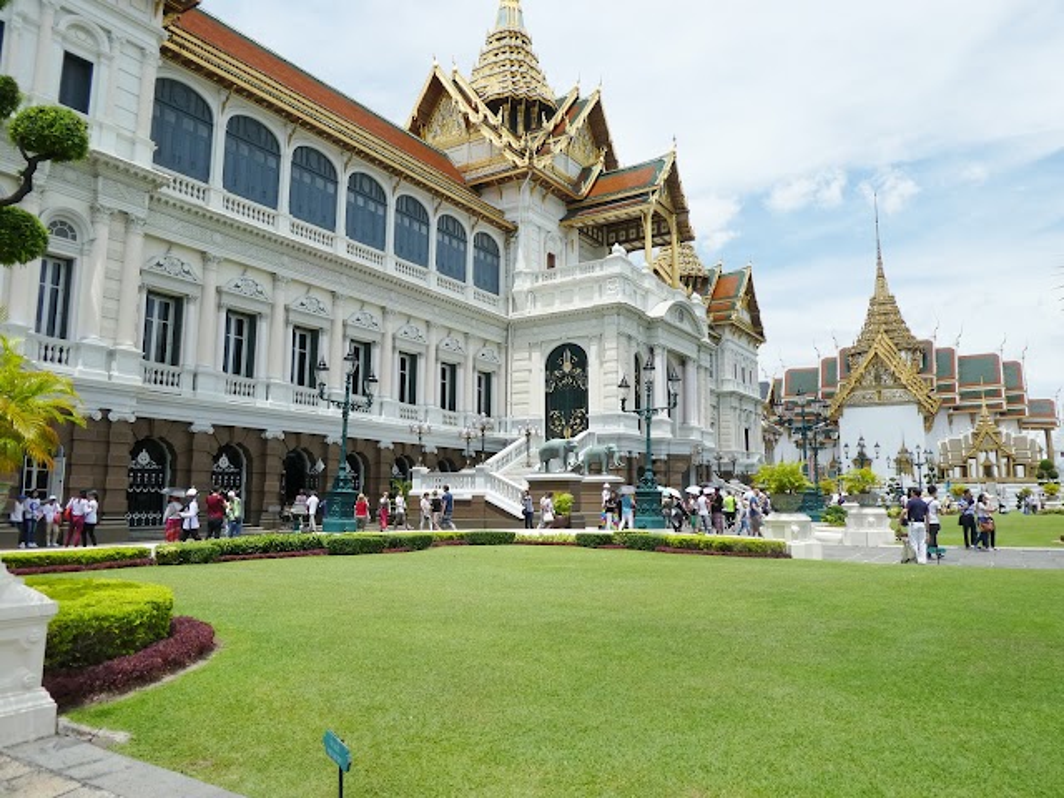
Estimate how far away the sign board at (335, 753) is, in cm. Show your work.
Edge pixels: (322, 736), (351, 764)
Actual span ≈ 18.1 cm
Apparent span = sqrt((351 - 322)^2 + (764 - 736)^2) = 40 px
Focal length ≈ 760 px
Distance from the camera = focal length * actual span / apparent span = 760 * 18.1 / 40 = 343.9 cm
